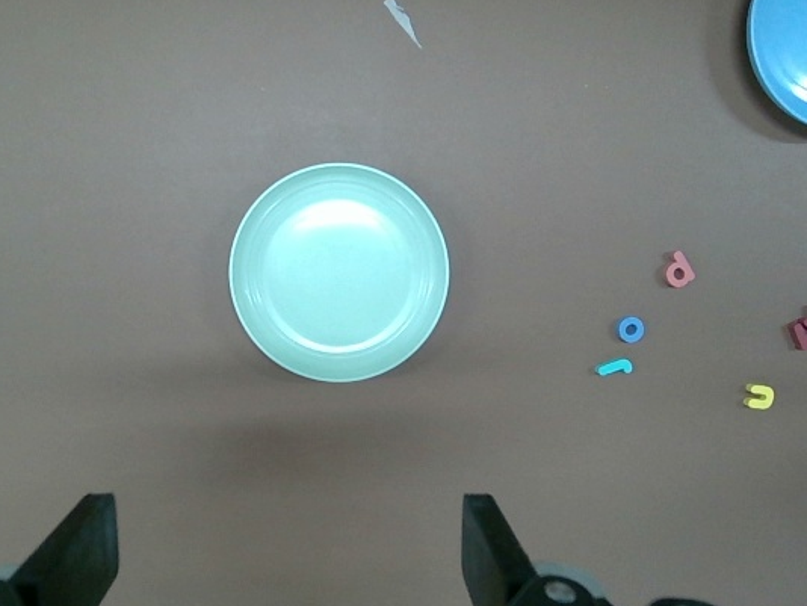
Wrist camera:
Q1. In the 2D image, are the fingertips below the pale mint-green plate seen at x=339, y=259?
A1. yes

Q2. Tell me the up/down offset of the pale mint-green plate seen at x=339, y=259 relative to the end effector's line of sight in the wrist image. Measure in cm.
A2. up by 5.2 cm

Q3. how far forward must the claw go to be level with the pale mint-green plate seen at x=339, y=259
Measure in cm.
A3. approximately 38.8 cm

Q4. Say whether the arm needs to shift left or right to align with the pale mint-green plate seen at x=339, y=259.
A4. right

